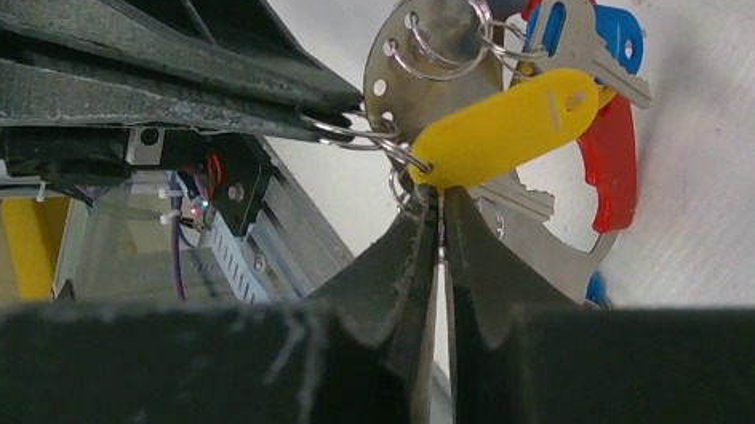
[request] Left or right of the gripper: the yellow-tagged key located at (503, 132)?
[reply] Right
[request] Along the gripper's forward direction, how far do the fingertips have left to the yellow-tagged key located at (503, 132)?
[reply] About 0.9 cm
